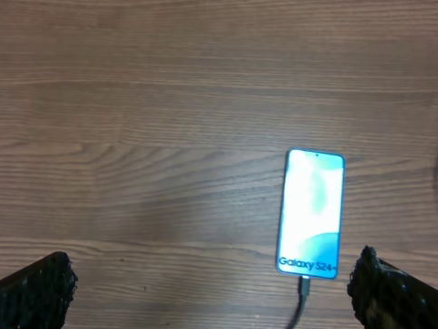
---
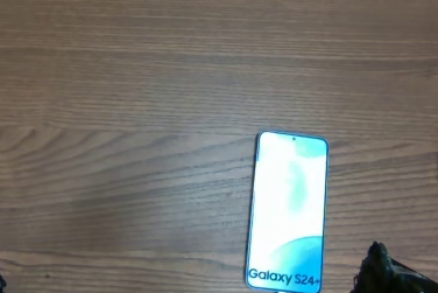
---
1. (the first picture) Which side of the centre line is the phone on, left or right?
Right.
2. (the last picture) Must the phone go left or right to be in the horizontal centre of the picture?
Left.
